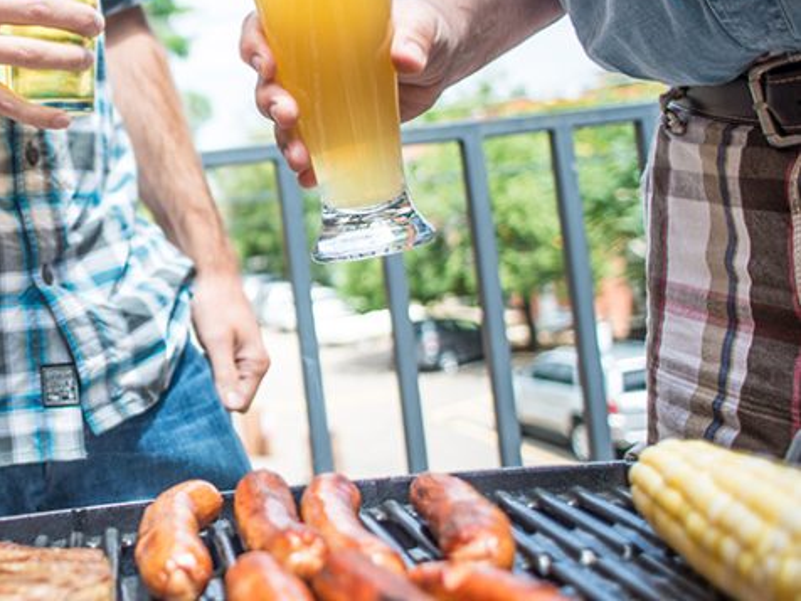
Comparing how far the railing post @ (581, 293) and the sausage @ (276, 524) are from the camera, the nearer is the sausage.
The distance between the lens and point (367, 34) is 1.4 m.
In camera coordinates, point (766, 430) has a depth of 1.5 m.
The estimated distance from the sausage @ (276, 524) to the railing post @ (581, 293) is 1.1 m.
